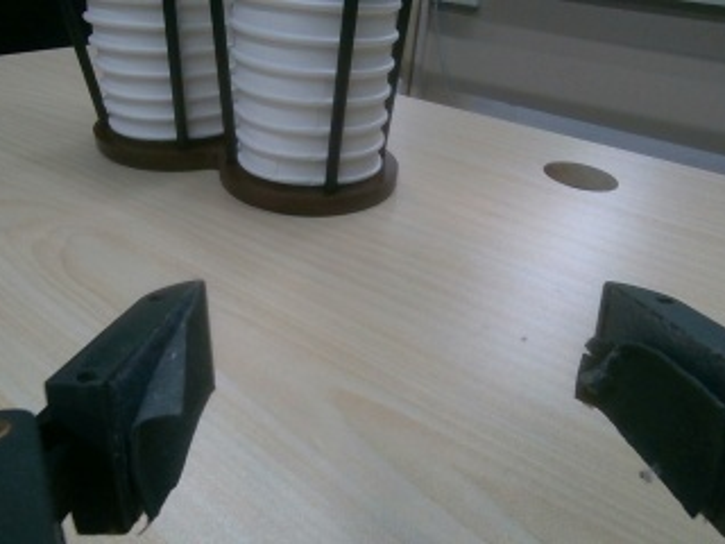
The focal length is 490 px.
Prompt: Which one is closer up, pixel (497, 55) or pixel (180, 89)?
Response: pixel (180, 89)

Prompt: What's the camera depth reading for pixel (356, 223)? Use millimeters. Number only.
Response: 256

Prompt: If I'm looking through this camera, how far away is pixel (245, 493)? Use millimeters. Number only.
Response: 133

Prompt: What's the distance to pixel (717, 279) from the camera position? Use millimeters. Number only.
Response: 235

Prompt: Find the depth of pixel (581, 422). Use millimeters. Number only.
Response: 160

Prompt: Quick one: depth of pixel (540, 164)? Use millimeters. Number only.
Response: 343

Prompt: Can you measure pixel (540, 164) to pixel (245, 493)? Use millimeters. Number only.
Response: 294

